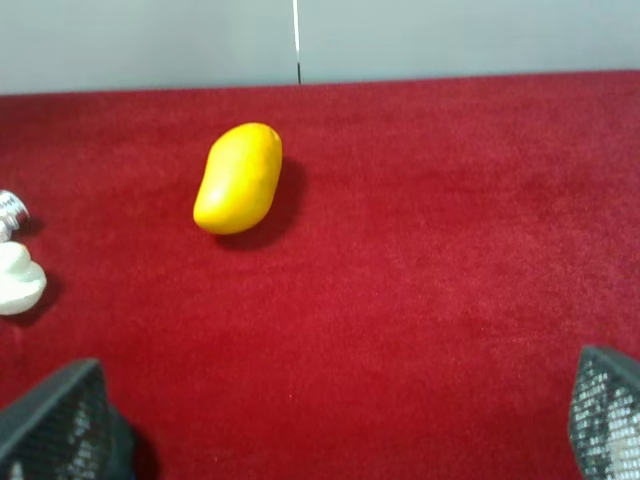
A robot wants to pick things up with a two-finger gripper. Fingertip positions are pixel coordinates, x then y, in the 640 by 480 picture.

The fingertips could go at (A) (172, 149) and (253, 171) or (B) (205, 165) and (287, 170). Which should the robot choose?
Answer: B

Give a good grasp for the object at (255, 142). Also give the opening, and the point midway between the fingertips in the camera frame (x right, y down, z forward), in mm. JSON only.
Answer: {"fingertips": [[197, 180], [285, 186]], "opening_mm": 78, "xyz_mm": [-66, -52, 520]}

